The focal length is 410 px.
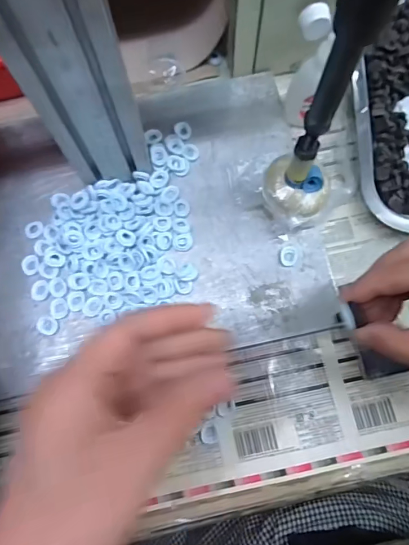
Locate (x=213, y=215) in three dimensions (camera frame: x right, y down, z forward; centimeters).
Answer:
(0.8, -5.0, 35.4)

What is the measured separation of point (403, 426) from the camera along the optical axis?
0.318 meters

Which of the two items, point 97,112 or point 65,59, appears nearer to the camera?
point 65,59

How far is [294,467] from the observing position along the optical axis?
0.311 metres

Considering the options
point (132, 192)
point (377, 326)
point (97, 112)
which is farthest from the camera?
point (132, 192)

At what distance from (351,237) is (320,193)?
60 millimetres

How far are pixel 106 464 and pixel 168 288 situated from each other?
0.182 metres

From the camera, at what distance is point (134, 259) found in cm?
33.2

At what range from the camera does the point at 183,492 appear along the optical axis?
1.012 feet

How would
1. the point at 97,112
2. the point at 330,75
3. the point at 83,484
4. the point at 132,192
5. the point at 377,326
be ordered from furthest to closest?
1. the point at 132,192
2. the point at 97,112
3. the point at 377,326
4. the point at 330,75
5. the point at 83,484

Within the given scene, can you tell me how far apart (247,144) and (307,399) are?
0.228 metres

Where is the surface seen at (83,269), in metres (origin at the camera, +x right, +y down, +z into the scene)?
(-0.100, -0.002, 0.335)

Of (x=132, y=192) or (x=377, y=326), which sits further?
(x=132, y=192)

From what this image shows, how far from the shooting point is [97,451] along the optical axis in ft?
0.521

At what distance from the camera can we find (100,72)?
23.4cm

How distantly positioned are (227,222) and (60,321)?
0.162 metres

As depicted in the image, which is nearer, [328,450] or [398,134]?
[328,450]

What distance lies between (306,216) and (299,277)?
0.051 m

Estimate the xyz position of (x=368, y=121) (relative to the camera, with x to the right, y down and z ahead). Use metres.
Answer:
(0.147, -0.135, 0.361)

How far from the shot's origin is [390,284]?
21.8cm

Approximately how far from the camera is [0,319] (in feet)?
1.089

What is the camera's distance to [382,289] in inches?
8.70

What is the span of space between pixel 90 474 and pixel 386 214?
0.963 ft
